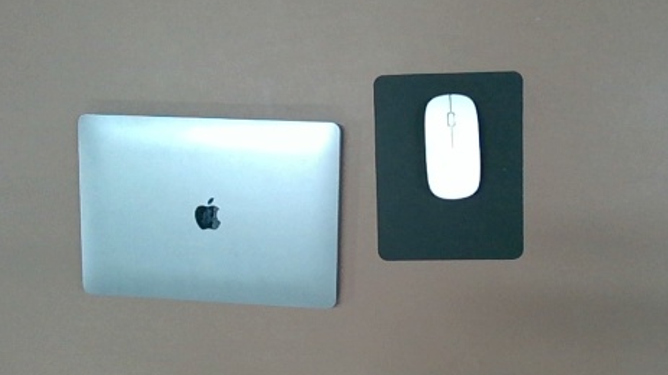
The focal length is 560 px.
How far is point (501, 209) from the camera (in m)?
0.628
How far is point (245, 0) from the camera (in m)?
0.619
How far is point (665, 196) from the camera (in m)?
0.618
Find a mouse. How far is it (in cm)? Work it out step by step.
Position in the image: (450, 146)
Edge pixels: (453, 94), (453, 199)
Size in pixels = 199 − 94 = 105 px
True size ≈ 11.4 cm
Depth = focal length × true size / size in pixels = 560 × 11.4 / 105 = 60.8 cm
